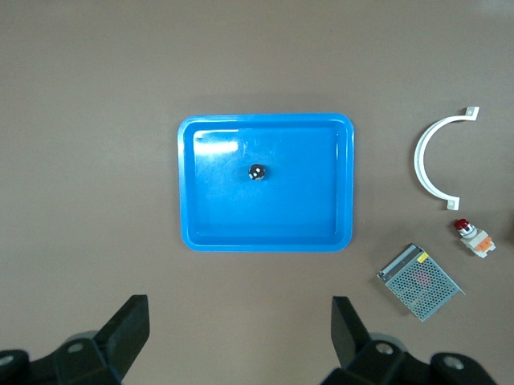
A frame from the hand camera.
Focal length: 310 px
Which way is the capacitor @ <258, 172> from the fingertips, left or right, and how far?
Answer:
0.7 centimetres to the right.
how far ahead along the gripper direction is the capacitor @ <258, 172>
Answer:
About 42.2 centimetres.
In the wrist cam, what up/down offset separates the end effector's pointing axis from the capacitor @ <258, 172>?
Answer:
6.8 centimetres up.
